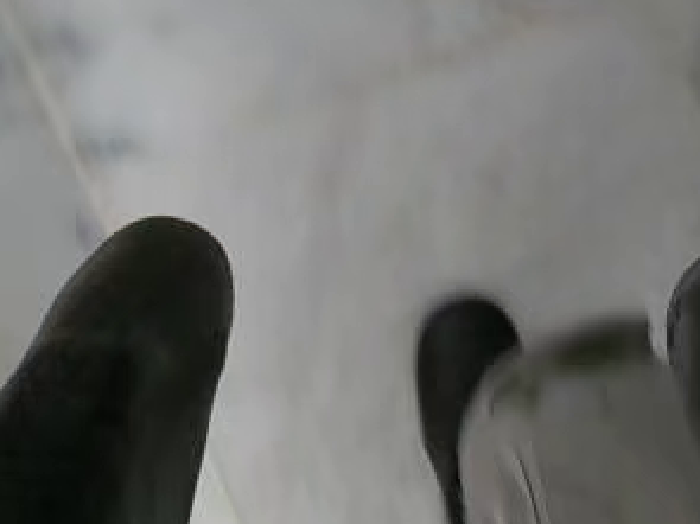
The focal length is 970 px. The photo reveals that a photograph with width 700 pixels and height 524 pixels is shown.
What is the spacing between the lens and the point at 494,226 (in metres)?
0.61

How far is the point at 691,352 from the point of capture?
0.316 ft

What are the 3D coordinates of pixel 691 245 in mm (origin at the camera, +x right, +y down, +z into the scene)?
(219, -11, 608)

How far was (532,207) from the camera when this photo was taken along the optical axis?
609 millimetres

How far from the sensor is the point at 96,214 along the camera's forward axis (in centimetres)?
62.1

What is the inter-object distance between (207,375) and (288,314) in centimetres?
52.3

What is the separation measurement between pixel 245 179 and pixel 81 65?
0.422 feet

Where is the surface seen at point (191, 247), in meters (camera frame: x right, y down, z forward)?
(-0.016, -0.001, 0.099)

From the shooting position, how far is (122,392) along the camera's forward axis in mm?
71

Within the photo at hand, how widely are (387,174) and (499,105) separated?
0.273 feet

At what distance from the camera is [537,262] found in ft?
2.00

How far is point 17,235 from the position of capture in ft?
2.07

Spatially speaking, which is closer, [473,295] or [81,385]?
[81,385]

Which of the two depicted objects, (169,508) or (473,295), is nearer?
(169,508)

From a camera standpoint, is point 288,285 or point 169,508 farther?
point 288,285

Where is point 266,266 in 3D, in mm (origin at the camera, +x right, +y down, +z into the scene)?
(-53, 3, 615)

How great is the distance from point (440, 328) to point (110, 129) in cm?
24.5

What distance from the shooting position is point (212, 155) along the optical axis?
614 millimetres

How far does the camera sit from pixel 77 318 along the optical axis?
3.19 inches

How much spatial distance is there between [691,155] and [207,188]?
0.31 m
